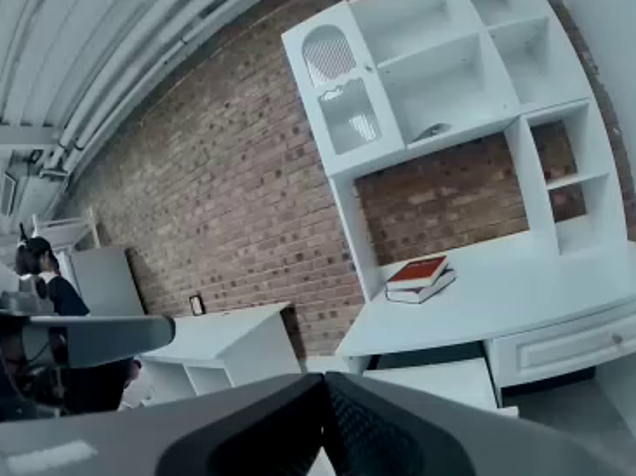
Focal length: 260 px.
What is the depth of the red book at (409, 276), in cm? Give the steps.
Real size ≈ 20.0 cm
Edge pixels: (388, 281), (444, 269)
Size in pixels = √((444 − 388)² + (281 − 269)²) = 57 px
Distance from the camera = focal length × real size / size in pixels = 260 × 20.0 / 57 = 91.2 cm
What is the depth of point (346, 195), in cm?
106.4
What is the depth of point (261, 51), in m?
1.293
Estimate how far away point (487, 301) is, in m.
0.666
